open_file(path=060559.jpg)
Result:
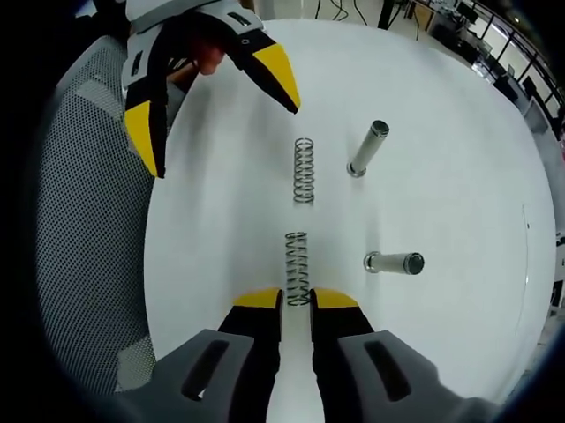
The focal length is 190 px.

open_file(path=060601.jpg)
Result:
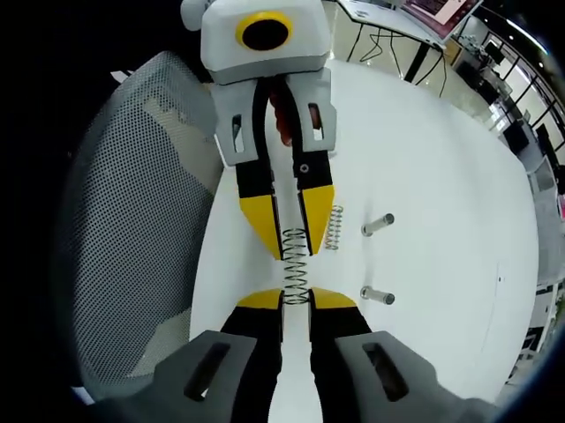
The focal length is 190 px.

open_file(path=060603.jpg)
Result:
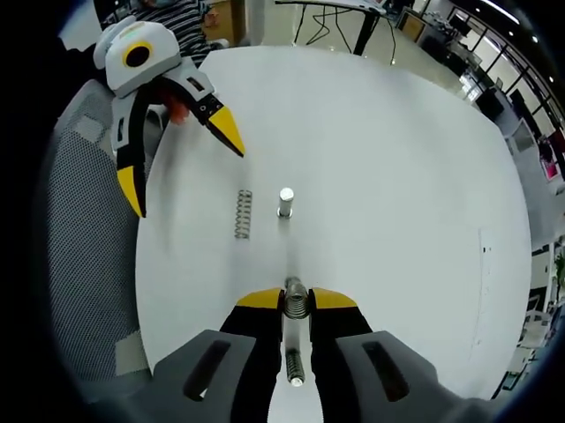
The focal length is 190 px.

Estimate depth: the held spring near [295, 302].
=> Around 4.4 inches
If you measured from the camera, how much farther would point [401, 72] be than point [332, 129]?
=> Around 3.4 inches
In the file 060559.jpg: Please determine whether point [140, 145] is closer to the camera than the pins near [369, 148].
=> Yes
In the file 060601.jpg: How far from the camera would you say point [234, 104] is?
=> Around 4.1 inches
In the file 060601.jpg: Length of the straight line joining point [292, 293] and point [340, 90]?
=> Around 14.2 inches
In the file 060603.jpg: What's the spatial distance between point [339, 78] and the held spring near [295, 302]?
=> Around 14.9 inches
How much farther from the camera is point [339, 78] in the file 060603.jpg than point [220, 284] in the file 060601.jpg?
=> 3.6 inches
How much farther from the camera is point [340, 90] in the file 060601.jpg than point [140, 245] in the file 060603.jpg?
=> 4.7 inches
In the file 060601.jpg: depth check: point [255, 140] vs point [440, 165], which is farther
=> Point [440, 165]
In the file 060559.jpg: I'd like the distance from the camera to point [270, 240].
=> Around 5.4 inches
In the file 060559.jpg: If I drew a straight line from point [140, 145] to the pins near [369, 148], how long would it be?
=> Around 5.6 inches
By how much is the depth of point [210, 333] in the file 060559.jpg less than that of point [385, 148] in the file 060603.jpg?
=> 7.3 inches
